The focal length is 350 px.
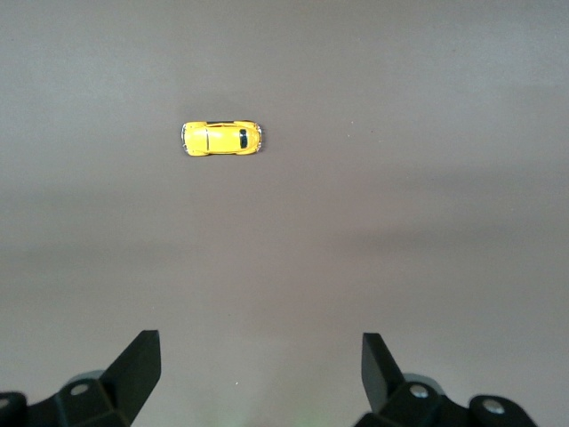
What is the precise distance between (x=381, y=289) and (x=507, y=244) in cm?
20.6

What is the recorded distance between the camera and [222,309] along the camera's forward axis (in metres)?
0.574

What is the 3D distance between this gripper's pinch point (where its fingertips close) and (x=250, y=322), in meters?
0.437

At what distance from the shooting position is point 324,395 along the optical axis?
0.620 meters

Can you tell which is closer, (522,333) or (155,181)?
(155,181)

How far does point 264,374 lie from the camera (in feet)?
2.000

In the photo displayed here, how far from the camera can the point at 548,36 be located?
1.493 ft

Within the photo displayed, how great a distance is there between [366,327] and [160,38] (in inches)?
21.27

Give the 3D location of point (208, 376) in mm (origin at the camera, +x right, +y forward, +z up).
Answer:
(-140, 612, -290)

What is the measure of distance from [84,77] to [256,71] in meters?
0.240

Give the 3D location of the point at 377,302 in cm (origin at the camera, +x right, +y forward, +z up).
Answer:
(14.9, 56.6, -14.4)

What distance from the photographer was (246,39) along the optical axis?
463 mm

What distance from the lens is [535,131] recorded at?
0.488m

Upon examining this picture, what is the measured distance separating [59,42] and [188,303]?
42.4cm

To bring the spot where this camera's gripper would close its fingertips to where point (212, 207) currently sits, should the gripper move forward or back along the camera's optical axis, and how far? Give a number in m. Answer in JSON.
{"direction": "forward", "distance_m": 0.364}

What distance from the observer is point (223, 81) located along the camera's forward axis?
478 millimetres

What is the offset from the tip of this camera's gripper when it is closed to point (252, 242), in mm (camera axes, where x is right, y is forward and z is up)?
(-42, 378, 17)

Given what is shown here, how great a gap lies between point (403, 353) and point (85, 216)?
570mm

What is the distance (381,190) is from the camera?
1.692ft

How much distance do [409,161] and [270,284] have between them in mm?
287

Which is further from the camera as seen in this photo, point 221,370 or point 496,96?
point 221,370

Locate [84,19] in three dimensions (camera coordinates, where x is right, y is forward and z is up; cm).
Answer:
(-27.1, 45.5, 26.2)

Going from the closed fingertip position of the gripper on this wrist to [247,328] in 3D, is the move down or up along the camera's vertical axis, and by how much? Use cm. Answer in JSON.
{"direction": "down", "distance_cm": 13.4}

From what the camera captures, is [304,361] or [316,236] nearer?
[316,236]

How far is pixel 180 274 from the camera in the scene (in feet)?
1.829
